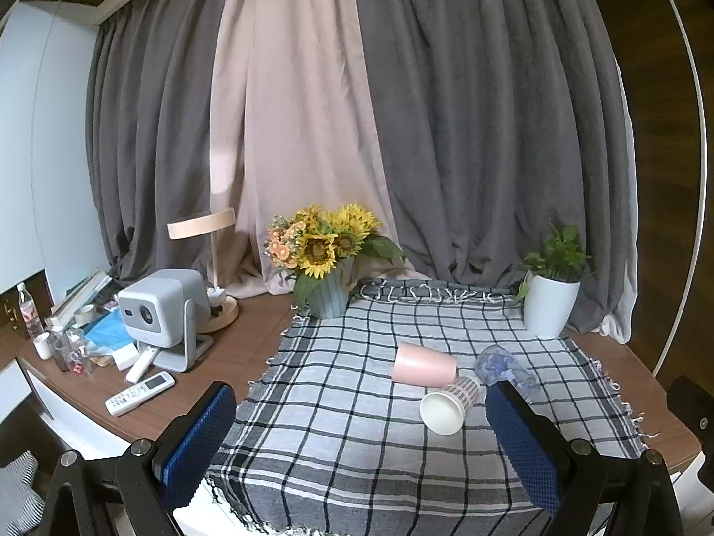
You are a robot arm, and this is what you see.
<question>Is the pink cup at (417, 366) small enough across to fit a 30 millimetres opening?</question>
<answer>No.</answer>
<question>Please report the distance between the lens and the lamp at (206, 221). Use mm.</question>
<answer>599 millimetres.</answer>
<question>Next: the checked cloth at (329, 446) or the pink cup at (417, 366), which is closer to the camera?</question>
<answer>The checked cloth.</answer>
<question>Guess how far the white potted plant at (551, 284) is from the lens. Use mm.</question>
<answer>575 millimetres.</answer>
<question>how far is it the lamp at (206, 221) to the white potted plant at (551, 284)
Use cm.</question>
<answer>77.9 centimetres.</answer>
